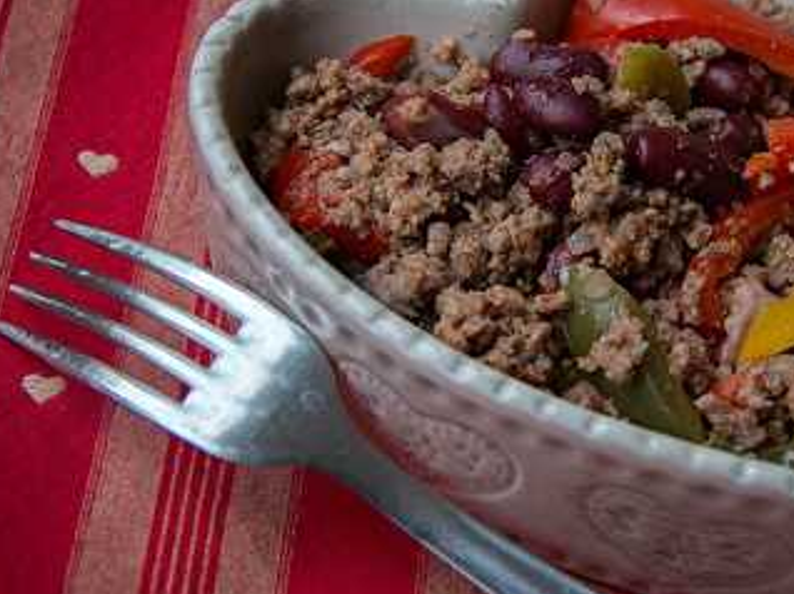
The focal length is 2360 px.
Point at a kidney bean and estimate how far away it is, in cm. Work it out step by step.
Position in the image: (545, 63)
Edge pixels: (490, 61), (605, 63)
Span in the image = sqrt((605 - 490)**2 + (63 - 61)**2) = 115 px
Physical span ~ 1.9 cm
Distance from the camera = focal length * physical span / span in the image = 2360 * 1.9 / 115 = 39.0 cm
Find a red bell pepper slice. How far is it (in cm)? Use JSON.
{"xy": [775, 51], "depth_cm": 40.0}
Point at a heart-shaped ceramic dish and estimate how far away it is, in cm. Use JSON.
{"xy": [528, 428], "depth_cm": 35.2}
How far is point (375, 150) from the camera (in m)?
0.377
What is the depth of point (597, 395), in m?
0.362
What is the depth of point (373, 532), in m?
0.399
